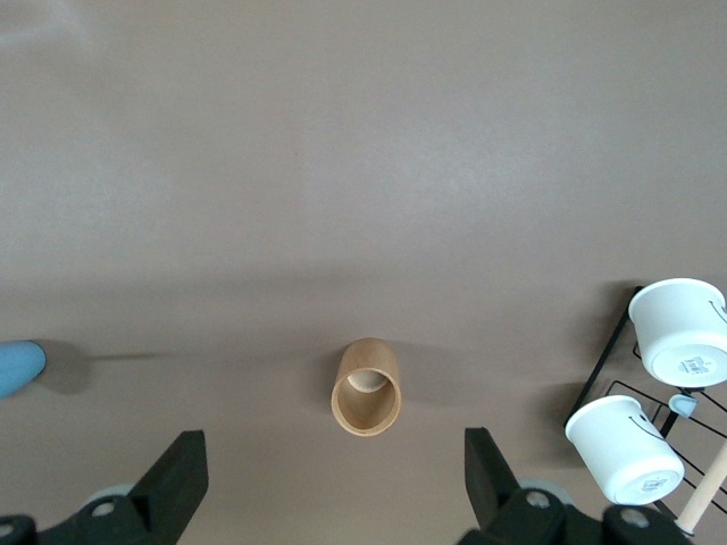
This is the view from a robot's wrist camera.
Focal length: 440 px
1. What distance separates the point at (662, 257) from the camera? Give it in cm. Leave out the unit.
57.9
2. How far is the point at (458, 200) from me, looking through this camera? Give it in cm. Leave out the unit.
57.9
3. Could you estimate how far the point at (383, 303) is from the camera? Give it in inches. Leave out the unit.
23.8
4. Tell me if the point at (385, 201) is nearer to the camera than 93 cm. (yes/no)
Yes.
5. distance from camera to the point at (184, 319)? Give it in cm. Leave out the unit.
61.7
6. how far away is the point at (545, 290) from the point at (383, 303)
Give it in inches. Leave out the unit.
8.7
